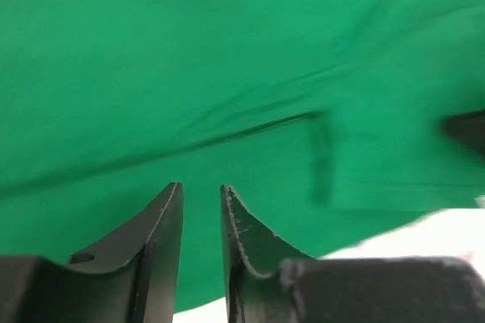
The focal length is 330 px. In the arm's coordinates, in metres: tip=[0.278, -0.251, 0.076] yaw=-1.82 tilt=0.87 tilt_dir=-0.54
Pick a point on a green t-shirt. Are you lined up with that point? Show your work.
Green t-shirt: pixel (299, 89)
Where the gripper would land if lowered vertically: (173, 174)
Error right in the image ≈ 0.089 m
Error up in the image ≈ 0.056 m
Image right, in the arm's axes = (cos(yaw), sin(yaw)) = (cos(-1.82), sin(-1.82)) = (-0.247, -0.969)
Image up, in the arm's axes = (-sin(yaw), cos(yaw)) = (0.969, -0.247)
Move = error right · image right + error up · image up = 0.089 · (-0.247, -0.969) + 0.056 · (0.969, -0.247) = (0.032, -0.100) m
New position = tip + move = (0.278, -0.251) + (0.032, -0.100) = (0.310, -0.351) m
Length of the move = √(0.032² + (-0.100)²) = 0.105 m
Lined up (within 0.02 m)? 0.105 ≥ 0.02, so no
